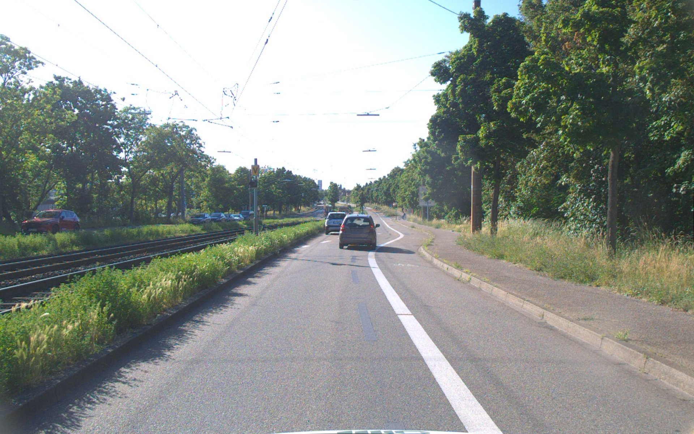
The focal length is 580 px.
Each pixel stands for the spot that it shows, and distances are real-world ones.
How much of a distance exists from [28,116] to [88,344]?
40944mm

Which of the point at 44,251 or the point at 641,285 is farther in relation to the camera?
the point at 44,251

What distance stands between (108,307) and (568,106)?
35.5 feet

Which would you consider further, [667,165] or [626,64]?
[667,165]

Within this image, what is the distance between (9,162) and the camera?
4517cm

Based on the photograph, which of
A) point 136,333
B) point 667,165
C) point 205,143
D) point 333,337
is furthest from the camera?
point 205,143

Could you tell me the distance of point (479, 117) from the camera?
27.4 metres

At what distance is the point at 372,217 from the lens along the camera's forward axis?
26755 millimetres

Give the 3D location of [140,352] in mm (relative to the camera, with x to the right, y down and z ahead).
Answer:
(-2317, 1439, 6368)

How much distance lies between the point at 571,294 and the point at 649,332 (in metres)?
3.48

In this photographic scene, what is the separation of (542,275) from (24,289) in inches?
437

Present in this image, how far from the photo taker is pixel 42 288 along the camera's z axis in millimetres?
11904

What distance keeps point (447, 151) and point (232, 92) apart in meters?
11.8

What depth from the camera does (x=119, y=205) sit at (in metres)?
68.8

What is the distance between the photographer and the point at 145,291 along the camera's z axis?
26.3 ft

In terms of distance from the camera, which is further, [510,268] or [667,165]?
[667,165]

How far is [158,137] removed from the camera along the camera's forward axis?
63689 mm

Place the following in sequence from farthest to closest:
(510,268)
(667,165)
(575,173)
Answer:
(575,173) > (667,165) > (510,268)

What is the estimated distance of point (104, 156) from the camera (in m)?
58.6

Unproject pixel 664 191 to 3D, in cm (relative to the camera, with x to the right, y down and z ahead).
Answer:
(1038, -71, 1945)

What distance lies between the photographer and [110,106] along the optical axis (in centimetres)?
6075

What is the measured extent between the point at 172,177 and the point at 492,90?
6080 cm

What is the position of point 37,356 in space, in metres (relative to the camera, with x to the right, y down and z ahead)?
(-2.64, 1.14, 4.88)
